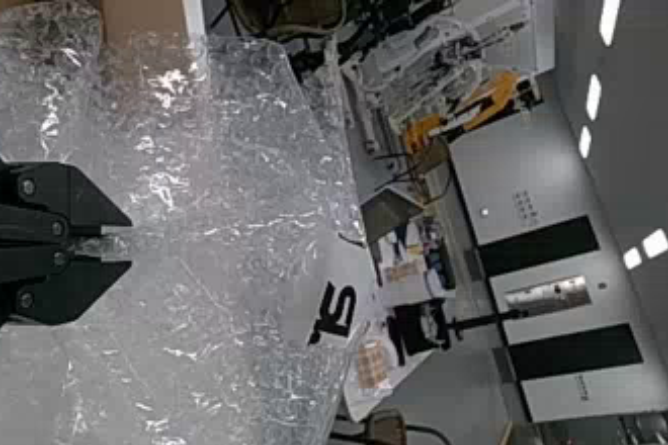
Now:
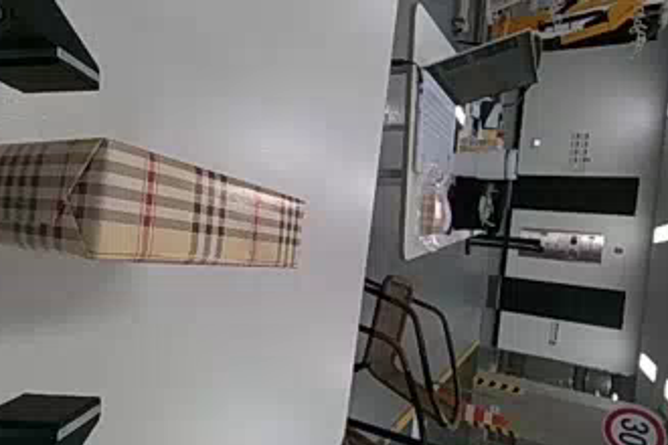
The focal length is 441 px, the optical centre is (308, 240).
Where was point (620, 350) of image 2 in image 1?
[654, 384]
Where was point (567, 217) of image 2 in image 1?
[541, 269]
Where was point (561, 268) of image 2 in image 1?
[558, 319]
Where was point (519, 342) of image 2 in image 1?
[552, 409]
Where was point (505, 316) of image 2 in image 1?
[527, 386]
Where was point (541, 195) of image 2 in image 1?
[509, 257]
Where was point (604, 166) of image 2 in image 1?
[552, 215]
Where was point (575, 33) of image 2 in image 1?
[473, 119]
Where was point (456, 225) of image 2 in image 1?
[410, 350]
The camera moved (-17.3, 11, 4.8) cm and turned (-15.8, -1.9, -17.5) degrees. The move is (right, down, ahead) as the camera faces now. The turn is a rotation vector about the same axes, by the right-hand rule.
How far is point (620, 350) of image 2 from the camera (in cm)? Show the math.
Same point in image 1: (654, 384)
Lens distortion: small
Without the rotation = (654, 384) rotated by (15.8, 1.9, 17.5) degrees = (611, 354)
Disparity in x = 611 - 620 = -9 px, too small to triangulate
Depth by eye ≈ 864.7 cm
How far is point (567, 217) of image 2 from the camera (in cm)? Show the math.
Same point in image 1: (541, 269)
Lens distortion: small
Without the rotation = (541, 269) rotated by (15.8, 1.9, 17.5) degrees = (558, 221)
Disparity in x = 558 - 567 = -9 px, too small to triangulate
Depth by eye ≈ 926.7 cm
